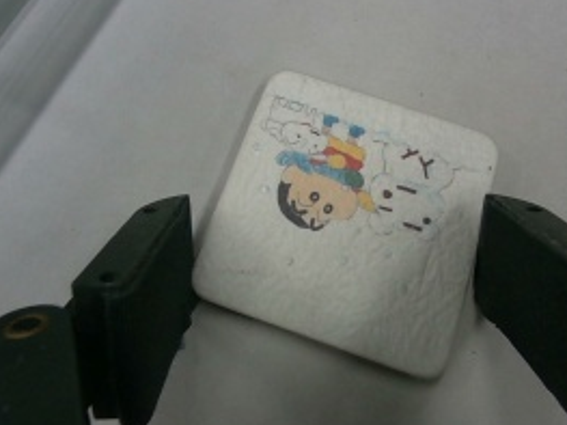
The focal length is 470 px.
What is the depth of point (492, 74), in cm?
12.2
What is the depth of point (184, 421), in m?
0.099
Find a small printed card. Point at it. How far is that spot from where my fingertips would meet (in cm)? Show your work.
Where the fingertips would meet: at (337, 225), depth ~ 11.4 cm
Small printed card: at (337, 253), depth ~ 10.9 cm
Forward = object depth - fingertip depth = 10.9 - 11.4 = -0.5 cm
Right of the fingertips ~ 0.0 cm
Down from the fingertips ~ 0.6 cm
Distance = sqrt(forward**2 + right**2 + down**2) = sqrt((-0.5)**2 + 0.0**2 + 0.6**2) = 0.8 cm
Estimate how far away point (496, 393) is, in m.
0.101
